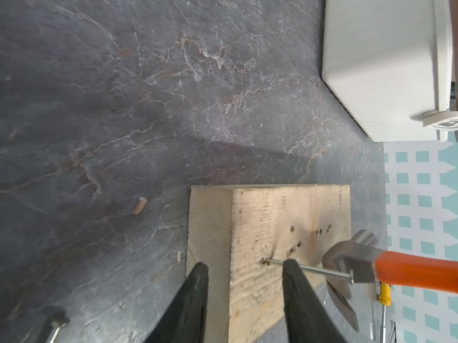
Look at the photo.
the pale wood block at (284, 218) left-right relation to gripper	right
approach-axis distance from the fingertips to the pale wood block at (284, 218) (millimetres)	50
